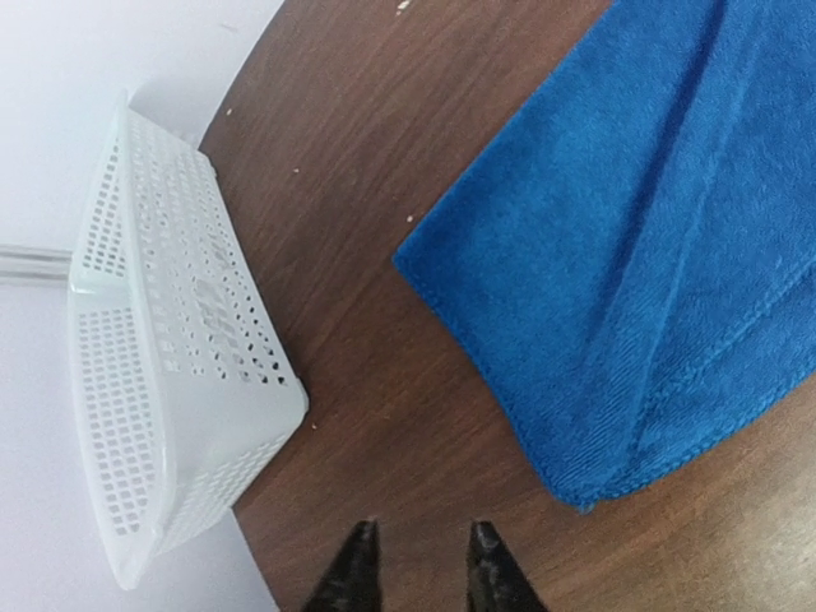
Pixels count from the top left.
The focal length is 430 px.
Which direction, right or left, would a robot push the blue towel seen at x=616, y=262 to get it to the white perforated basket seen at x=188, y=392? Format: JSON
Answer: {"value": "left"}
To put the blue towel seen at x=616, y=262 at the white perforated basket seen at x=188, y=392, which way in the frame must it move? Answer with up or down. Format: JSON
Answer: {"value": "down"}
Does pushing the gripper 20 centimetres ahead make its fingertips overshoot the white perforated basket seen at x=188, y=392? Format: JSON
Answer: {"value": true}
